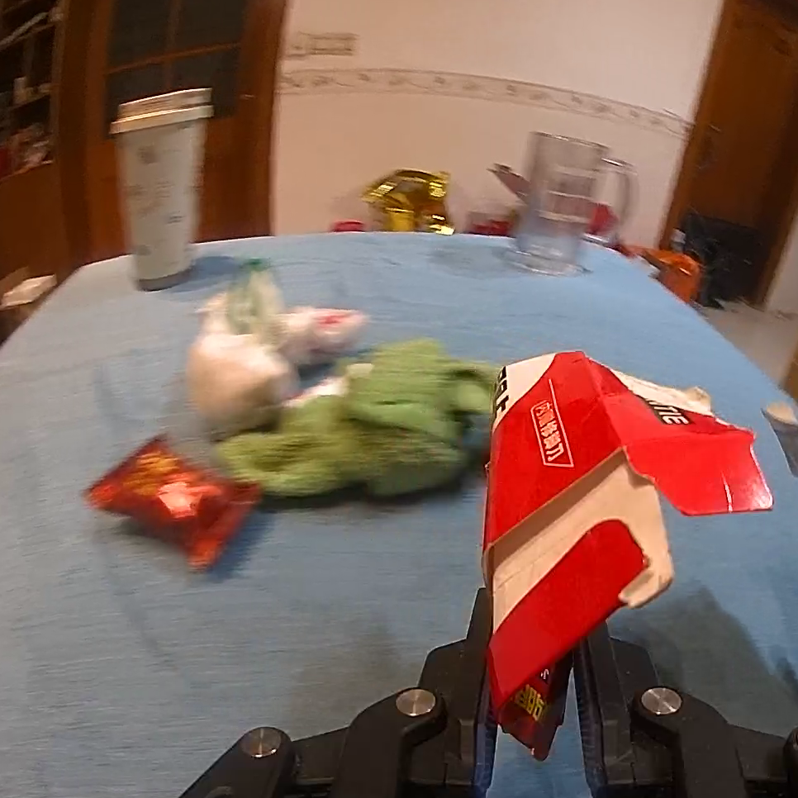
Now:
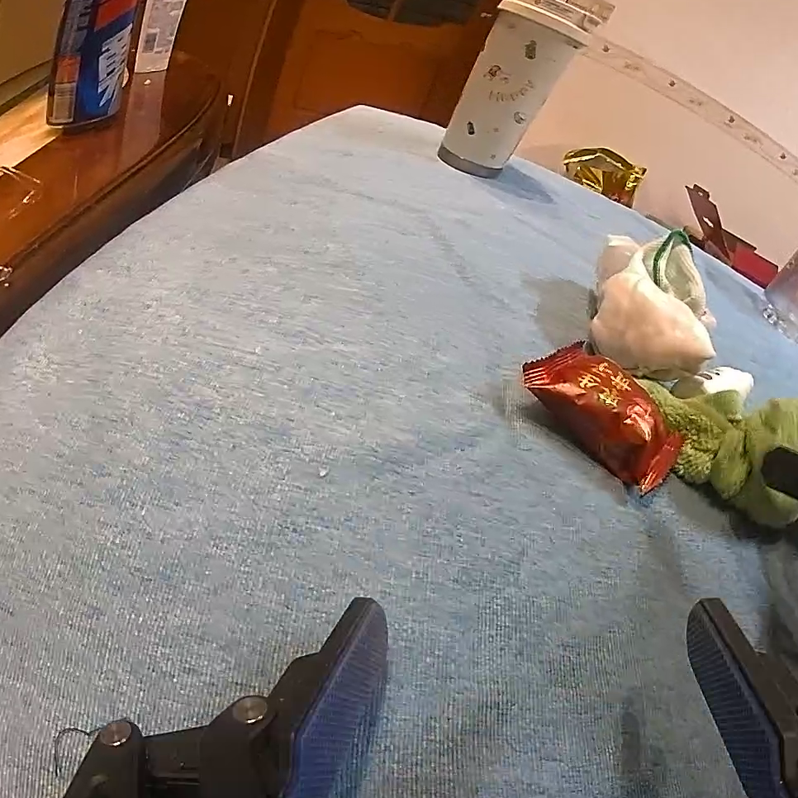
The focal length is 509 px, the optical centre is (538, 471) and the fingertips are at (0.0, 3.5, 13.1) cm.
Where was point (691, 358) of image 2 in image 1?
[255, 392]
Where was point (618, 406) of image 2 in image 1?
[155, 493]
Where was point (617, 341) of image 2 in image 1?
[200, 411]
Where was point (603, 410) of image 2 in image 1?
[149, 502]
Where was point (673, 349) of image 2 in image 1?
[228, 395]
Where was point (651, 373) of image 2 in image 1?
[235, 426]
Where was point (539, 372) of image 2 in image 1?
[100, 492]
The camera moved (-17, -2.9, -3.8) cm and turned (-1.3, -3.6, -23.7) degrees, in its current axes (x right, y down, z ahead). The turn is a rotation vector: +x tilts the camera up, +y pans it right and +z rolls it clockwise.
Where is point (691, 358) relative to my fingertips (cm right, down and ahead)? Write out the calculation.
Same point in image 1: (255, 392)
Lens distortion: too large to triangulate
Depth by eye ≈ 25.3 cm
Right of the camera ≈ 8.0 cm
Down from the camera ≈ -5.9 cm
Offset = (right, down, depth) − fingertips = (8.0, -5.9, 25.3) − (0.0, 3.5, 13.1) = (8.0, -9.4, 12.2) cm
If I closed now, would that point be between the fingertips? no
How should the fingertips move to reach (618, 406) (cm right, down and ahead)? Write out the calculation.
Same point in image 1: (155, 493)
Lens distortion: too large to triangulate
Depth by eye ≈ 21.2 cm
Right of the camera = (x − centre x) × depth ÷ focal length = (618 − 538) × 21.2 ÷ 509 = 3.3 cm
Down from the camera = (y − centre y) × depth ÷ focal length = (406 − 471) × 21.2 ÷ 509 = -2.7 cm
Offset = (right, down, depth) − fingertips = (3.3, -2.7, 21.2) − (0.0, 3.5, 13.1) = (3.3, -6.2, 8.1) cm
If I closed now, would that point be between the fingertips? no
